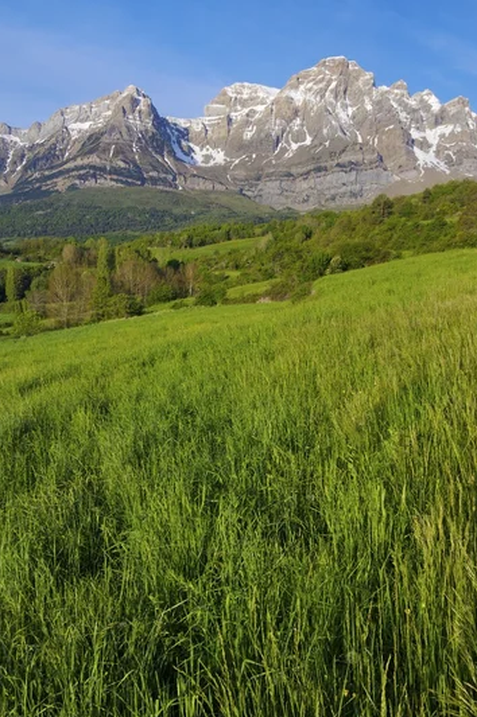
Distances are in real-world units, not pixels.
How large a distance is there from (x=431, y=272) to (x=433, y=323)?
1717cm

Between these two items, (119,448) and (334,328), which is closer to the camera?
(119,448)

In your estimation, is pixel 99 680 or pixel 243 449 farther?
pixel 243 449

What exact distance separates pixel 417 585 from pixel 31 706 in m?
1.31

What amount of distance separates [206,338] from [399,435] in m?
10.3

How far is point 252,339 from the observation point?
1057cm

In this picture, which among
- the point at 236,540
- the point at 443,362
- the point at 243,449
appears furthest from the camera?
the point at 443,362

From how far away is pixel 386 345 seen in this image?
18.3 ft

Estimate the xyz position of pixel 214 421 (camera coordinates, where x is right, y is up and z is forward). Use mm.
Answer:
(-222, -598, 4355)

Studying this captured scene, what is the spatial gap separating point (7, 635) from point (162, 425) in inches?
102

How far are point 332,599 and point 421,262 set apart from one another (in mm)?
30708

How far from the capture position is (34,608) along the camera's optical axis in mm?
1888

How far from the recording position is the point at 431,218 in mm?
80656

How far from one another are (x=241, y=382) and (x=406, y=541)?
3671 mm

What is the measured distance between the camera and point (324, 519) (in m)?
2.33

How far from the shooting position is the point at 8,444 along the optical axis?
176 inches

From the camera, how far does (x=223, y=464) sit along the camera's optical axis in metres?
3.20

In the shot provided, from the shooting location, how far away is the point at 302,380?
16.5 feet

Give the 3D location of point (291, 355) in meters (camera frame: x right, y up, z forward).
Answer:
(0.73, 0.03, 6.39)

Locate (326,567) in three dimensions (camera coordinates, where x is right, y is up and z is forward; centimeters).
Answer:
(34, -80, 176)

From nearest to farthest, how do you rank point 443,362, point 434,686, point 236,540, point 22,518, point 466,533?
point 434,686 → point 466,533 → point 236,540 → point 22,518 → point 443,362

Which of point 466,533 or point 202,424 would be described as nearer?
point 466,533

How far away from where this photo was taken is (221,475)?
307 cm
